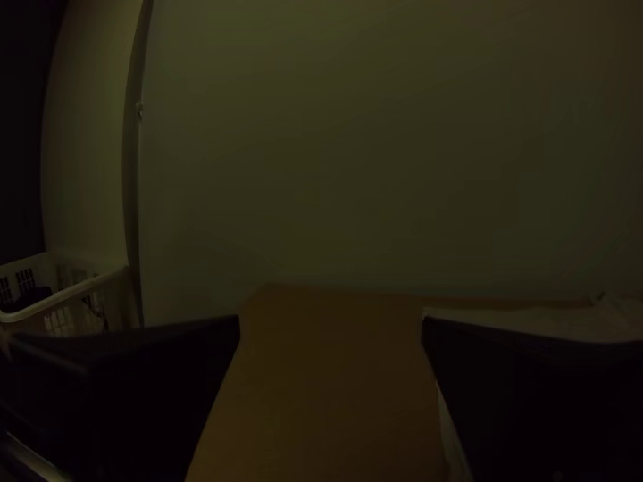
In terms of distance to the camera, which is greater: the point at (391, 207) or the point at (413, 422)?
point at (391, 207)
Find the depth of the point at (417, 77). [inches] No need to be exact. Leave out the unit.
20
depth of the point at (210, 286)
[inches] No need to be exact. Leave out the unit.
26
How far away does the point at (433, 216) sit from the point where this was shot? [inches] No need to be exact. Leave out the unit.
21
Is the point at (148, 261) at less than 10 inches from the camera?
no
how far between the point at (413, 422) and the point at (147, 100)
[inches] No need to be exact. Leave out the unit.
32
I want to know how far the point at (147, 100) is from the camera. [inches] No need to be exact. Leave out the unit.
24
